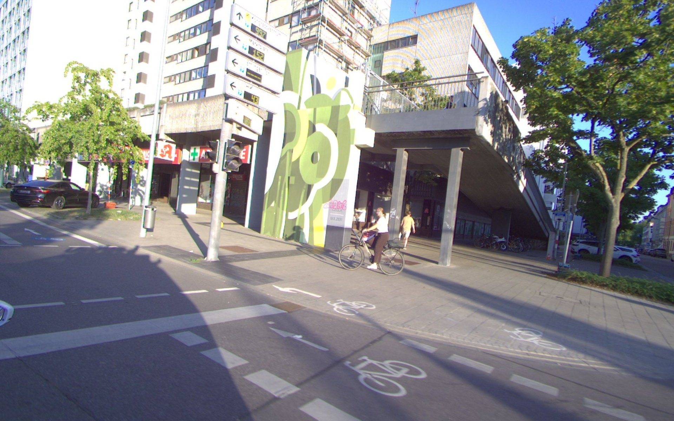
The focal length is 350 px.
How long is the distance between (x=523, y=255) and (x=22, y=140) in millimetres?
38795

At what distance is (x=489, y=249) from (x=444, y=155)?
448 inches

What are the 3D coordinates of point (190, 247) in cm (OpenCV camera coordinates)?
(-481, 85, 1128)

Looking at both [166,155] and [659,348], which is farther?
[166,155]

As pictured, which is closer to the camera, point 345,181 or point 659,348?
point 659,348

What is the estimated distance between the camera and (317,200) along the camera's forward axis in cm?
1437

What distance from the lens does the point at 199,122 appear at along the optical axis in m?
19.3

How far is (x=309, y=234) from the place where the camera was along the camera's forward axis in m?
14.6

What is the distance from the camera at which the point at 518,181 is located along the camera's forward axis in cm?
1879

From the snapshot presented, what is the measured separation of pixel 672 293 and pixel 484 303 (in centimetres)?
749

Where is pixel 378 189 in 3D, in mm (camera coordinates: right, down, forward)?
(3276, -2361, 28415)

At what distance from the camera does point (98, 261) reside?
7.89 meters

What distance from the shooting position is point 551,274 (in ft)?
44.8

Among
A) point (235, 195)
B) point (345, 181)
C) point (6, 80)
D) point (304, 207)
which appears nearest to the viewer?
point (345, 181)

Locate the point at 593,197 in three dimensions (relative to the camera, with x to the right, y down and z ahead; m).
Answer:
(18.86, -1.62, 25.62)

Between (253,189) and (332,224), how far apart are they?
6.57 meters

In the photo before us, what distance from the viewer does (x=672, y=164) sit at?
12.9 metres

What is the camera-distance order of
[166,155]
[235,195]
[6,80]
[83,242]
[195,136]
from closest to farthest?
[83,242] < [166,155] < [195,136] < [235,195] < [6,80]

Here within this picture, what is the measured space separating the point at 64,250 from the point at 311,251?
7.25 metres

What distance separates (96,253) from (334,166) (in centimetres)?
840

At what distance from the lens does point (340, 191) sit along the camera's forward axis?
44.9ft

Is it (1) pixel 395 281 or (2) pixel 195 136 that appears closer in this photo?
(1) pixel 395 281

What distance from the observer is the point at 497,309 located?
7.32 metres
